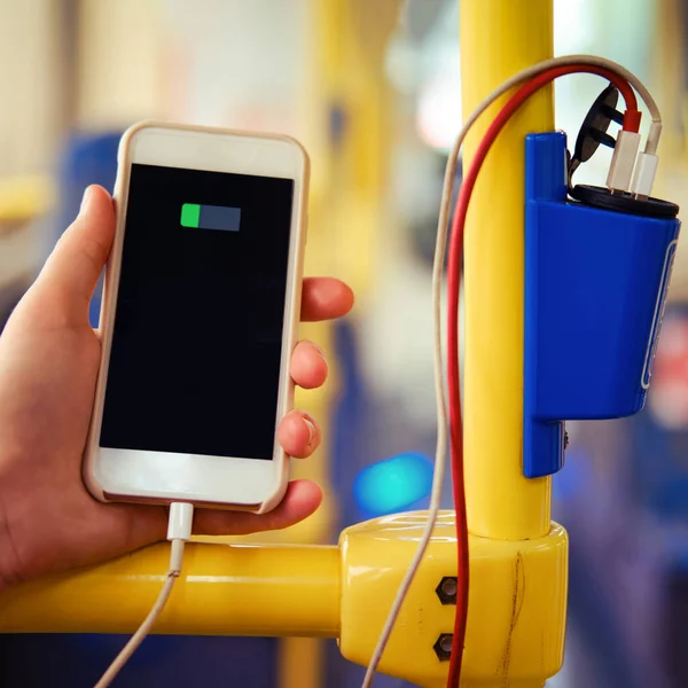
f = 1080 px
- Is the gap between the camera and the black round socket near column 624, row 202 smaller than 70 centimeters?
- Yes.
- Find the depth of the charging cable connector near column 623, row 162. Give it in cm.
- 43.6 centimeters.
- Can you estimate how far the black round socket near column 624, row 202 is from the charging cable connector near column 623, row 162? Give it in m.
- 0.024 meters.
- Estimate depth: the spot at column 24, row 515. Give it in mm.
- 469 millimeters.
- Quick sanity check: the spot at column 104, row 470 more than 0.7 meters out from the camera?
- No.
